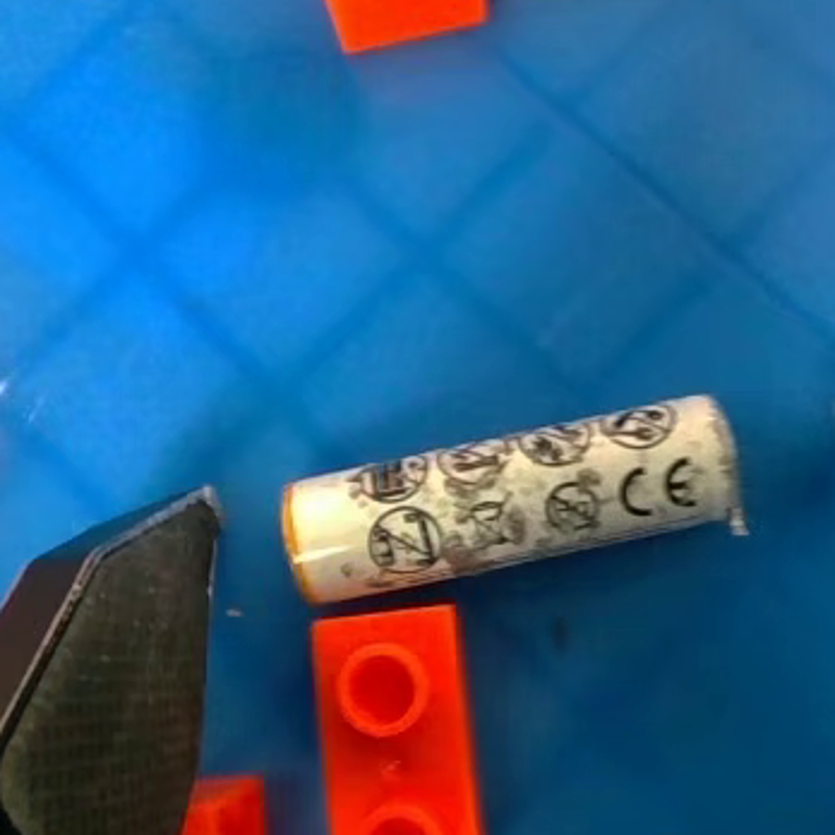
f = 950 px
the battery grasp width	1.4 centimetres
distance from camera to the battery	10.1 centimetres
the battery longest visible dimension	4.9 centimetres
